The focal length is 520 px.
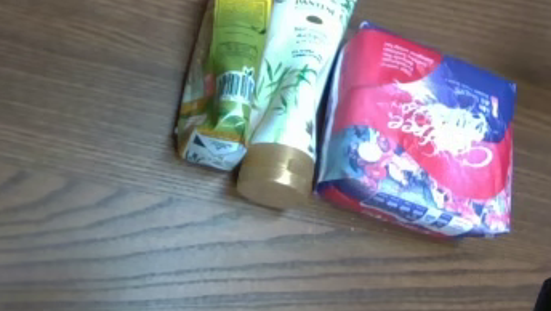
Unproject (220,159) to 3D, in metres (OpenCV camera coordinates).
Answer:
(-0.036, 0.002, 0.331)

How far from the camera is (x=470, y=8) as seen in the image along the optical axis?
47.1 centimetres

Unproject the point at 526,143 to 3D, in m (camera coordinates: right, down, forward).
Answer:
(0.212, -0.011, 0.451)

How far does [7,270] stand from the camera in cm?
30.4

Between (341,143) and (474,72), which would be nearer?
(341,143)

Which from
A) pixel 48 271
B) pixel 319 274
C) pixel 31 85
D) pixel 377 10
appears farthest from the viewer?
pixel 377 10

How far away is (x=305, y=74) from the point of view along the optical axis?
1.142 feet

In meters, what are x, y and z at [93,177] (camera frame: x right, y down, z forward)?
(-0.118, 0.014, 0.332)

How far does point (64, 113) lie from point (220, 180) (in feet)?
0.370

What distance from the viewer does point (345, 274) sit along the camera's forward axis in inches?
14.59

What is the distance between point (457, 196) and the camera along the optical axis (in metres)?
0.351

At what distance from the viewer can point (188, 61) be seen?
37.2 centimetres

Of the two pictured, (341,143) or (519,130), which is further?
(519,130)

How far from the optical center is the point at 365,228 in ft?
1.262

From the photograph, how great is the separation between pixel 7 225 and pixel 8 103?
78 mm

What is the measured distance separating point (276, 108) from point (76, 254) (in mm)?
155

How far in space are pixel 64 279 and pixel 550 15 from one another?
0.482 m

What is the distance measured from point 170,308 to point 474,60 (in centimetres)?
32.5

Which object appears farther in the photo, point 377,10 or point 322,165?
point 377,10

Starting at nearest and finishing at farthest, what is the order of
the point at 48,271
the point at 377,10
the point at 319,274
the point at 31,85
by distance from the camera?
the point at 48,271
the point at 31,85
the point at 319,274
the point at 377,10

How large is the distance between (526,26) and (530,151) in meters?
0.124

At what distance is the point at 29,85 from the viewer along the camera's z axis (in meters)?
0.333

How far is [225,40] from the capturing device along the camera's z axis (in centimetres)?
32.3
